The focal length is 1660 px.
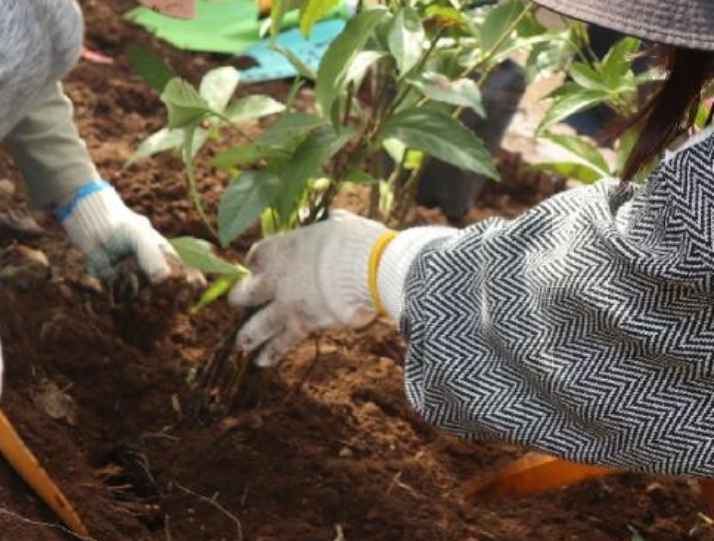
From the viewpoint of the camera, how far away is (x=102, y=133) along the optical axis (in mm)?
2623

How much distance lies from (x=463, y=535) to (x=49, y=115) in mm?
798

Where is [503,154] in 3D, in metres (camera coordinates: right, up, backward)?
(0.25, 0.20, -2.86)

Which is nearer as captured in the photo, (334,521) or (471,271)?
(471,271)

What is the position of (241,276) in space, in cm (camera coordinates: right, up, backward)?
(-13, -1, -193)

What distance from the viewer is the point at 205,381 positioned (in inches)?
82.2

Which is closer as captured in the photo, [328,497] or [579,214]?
[579,214]

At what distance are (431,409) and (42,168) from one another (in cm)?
85

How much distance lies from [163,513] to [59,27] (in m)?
0.63

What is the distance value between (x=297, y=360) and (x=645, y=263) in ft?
2.83

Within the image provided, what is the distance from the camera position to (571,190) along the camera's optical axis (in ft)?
5.30

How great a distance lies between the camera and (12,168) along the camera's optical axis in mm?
2518

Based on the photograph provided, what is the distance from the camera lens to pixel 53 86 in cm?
221

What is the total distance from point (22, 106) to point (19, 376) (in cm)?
34

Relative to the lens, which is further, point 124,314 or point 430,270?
point 124,314

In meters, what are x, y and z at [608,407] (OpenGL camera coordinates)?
(0.23, -0.12, -1.50)

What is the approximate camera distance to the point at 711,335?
1.44 metres

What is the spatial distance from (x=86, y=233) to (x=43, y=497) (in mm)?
467

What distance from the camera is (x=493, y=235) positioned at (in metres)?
1.64

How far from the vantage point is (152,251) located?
2.21m

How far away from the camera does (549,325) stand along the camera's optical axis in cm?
154
